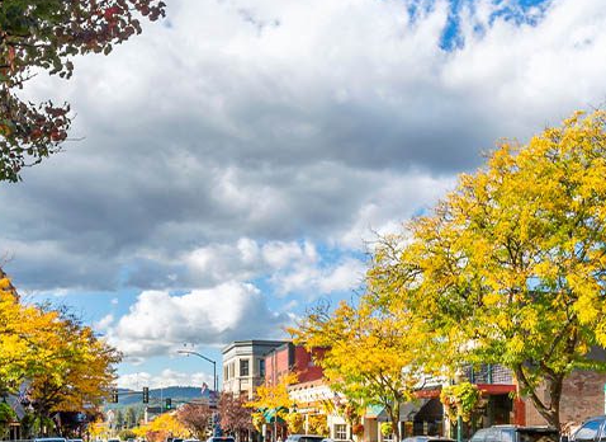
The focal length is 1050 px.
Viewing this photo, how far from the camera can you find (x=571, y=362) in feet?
86.1

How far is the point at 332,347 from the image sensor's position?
4495 cm

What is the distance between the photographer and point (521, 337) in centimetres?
2550

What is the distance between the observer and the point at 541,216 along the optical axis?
25906mm

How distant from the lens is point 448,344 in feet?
92.4

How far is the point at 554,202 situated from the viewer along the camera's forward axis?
25534mm

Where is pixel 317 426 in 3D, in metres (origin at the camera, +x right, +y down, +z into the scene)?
(1.04, 14.60, 74.37)

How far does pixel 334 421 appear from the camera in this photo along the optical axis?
228ft

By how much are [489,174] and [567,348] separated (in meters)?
4.95

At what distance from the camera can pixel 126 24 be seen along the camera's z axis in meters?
9.22

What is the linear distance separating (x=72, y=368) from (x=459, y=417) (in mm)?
22429

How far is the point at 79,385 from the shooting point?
5878 cm

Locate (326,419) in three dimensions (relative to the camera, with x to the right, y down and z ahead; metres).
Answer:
(1.60, 13.52, 71.06)

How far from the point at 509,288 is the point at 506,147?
3.77m

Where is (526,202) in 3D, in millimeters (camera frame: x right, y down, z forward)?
(5543, -466, 25765)

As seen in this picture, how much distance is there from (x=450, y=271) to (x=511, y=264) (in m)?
1.72
